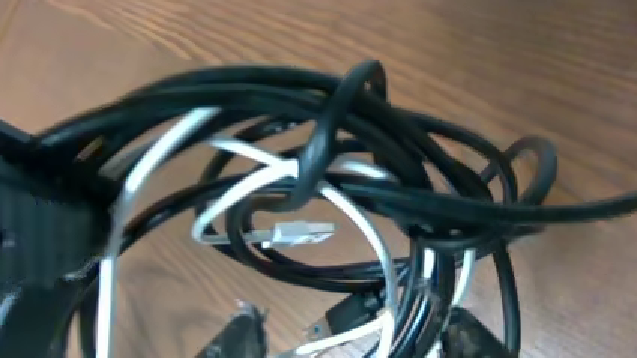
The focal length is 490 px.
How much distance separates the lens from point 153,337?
44.2cm

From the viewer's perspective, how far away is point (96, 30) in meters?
0.62

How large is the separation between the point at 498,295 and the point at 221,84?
235 mm

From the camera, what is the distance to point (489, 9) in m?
0.33

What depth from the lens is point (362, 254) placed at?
1.133 feet

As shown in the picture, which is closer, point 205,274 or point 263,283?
point 263,283

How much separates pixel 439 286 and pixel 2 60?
32.52 inches

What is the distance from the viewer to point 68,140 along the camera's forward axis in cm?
11.0

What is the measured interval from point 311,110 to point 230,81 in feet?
0.07

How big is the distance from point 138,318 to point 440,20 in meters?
0.37

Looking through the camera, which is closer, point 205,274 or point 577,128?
point 577,128

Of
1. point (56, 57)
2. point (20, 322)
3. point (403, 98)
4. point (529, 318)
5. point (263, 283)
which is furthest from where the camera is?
point (56, 57)

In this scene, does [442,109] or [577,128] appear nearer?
[577,128]

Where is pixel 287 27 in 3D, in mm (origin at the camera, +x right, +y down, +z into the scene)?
(-27, -134, 436)

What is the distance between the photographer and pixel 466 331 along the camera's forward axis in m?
0.08

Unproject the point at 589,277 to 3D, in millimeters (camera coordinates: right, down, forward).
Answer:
(152, 55, 264)

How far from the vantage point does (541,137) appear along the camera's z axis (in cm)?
29.4

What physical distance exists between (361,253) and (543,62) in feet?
0.57

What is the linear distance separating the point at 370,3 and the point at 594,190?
222 mm

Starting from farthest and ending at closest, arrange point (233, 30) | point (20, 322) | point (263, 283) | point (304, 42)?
1. point (233, 30)
2. point (304, 42)
3. point (263, 283)
4. point (20, 322)

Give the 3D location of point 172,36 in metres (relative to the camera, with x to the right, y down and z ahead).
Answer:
(-0.156, -0.152, 0.528)

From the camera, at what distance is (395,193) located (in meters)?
0.12

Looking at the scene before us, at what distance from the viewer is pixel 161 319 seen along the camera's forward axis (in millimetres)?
442
